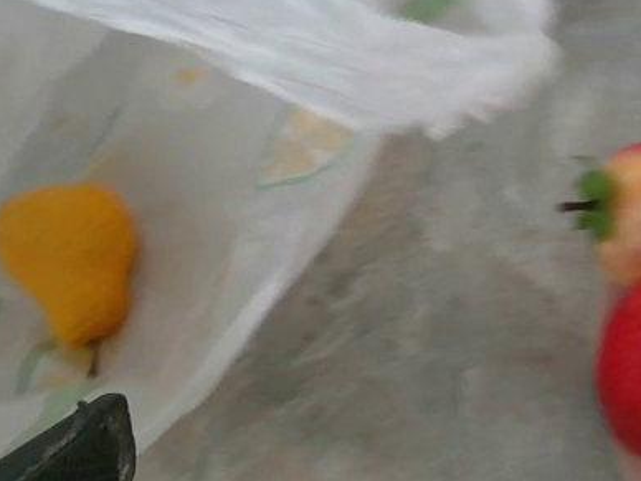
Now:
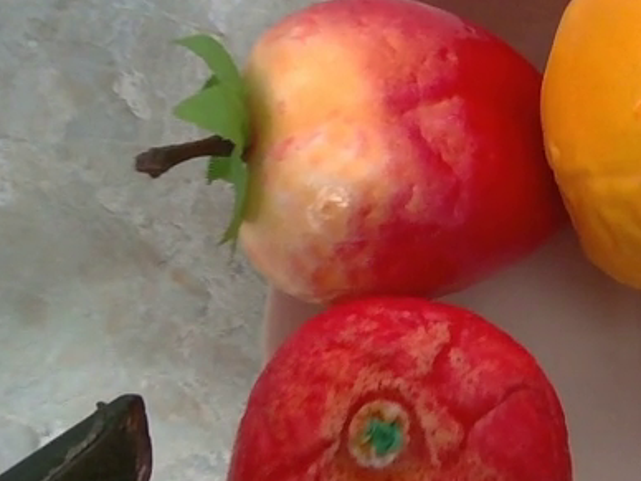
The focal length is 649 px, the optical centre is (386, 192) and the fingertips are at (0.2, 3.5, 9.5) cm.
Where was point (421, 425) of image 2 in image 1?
out of view
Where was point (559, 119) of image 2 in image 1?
out of view
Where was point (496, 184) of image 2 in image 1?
out of view
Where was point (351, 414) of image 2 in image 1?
out of view
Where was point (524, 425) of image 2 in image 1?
out of view
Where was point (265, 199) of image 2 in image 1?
[615, 228]
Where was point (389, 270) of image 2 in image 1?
out of view
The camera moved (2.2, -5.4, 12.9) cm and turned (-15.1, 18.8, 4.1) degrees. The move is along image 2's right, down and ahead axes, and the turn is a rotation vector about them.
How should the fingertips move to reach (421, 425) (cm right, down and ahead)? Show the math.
In image 1: out of view, so can't triangulate
Depth ≈ 8.5 cm
Right of the camera = (x - centre x) * depth / focal length = (421 - 386) * 8.5 / 649 = 0.5 cm
Down from the camera = (y - centre y) * depth / focal length = (425 - 192) * 8.5 / 649 = 3.1 cm
From the fingertips = (right, down, depth) - fingertips = (0.5, 3.1, 8.5) - (0.2, 3.5, 9.5) = (0.3, -0.4, -1.0) cm
Is that point where the fingertips would close? yes
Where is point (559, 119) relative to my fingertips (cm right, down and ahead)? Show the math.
In image 1: out of view, so can't triangulate
Depth ≈ 11.0 cm
Right of the camera = (x - centre x) * depth / focal length = (559 - 386) * 11.0 / 649 = 2.9 cm
Down from the camera = (y - centre y) * depth / focal length = (119 - 192) * 11.0 / 649 = -1.2 cm
From the fingertips = (right, down, depth) - fingertips = (2.9, -1.2, 11.0) - (0.2, 3.5, 9.5) = (2.7, -4.7, 1.5) cm
Is that point where the fingertips would close? no
